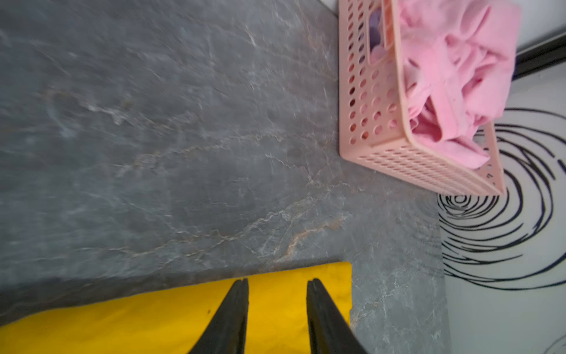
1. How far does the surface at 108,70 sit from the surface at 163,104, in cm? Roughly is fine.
roughly 3cm
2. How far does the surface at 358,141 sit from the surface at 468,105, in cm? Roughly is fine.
roughly 17cm
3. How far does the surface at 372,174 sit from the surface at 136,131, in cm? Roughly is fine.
roughly 27cm
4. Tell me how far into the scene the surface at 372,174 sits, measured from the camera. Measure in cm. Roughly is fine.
roughly 27cm
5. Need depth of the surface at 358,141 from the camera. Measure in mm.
roughly 215mm
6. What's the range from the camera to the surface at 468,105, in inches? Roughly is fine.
roughly 10in
